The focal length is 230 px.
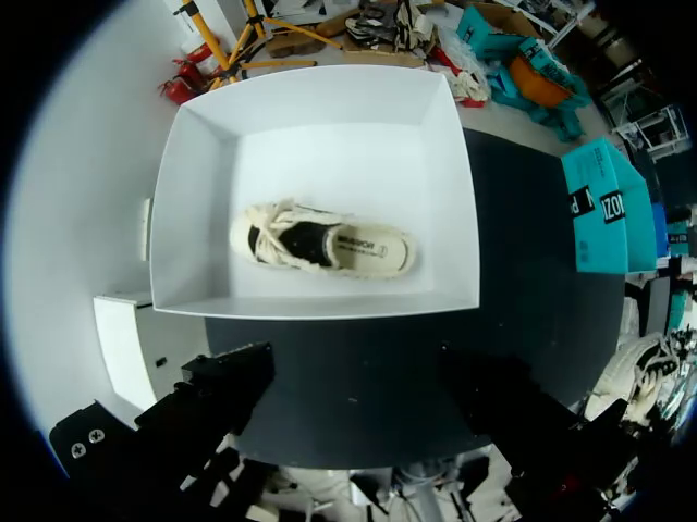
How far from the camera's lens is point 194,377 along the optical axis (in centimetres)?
6.0

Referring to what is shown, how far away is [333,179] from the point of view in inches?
13.30

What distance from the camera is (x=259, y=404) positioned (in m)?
0.345

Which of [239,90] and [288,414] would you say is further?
[288,414]

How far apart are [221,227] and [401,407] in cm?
43.7

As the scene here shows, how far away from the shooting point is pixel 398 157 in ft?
1.111

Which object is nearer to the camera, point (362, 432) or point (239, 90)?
point (239, 90)

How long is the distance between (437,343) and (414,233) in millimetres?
181

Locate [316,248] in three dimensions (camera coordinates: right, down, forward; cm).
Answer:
(-4.6, -2.2, 27.1)

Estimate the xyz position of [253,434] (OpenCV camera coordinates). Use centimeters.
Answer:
(-20.8, 34.4, 34.5)

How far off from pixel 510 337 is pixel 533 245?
0.601ft

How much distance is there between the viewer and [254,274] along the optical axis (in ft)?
1.107

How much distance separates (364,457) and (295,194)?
0.511 meters

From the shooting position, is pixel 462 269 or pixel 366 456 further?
pixel 366 456

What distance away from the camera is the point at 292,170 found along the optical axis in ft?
1.105

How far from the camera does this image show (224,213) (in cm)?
33.6

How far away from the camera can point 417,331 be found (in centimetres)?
34.5

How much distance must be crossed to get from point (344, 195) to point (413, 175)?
115 millimetres

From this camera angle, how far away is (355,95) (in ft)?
0.864

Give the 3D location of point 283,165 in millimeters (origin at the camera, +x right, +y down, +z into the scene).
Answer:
(-115, -165, 337)

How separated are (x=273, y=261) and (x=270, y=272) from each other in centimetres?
8.2
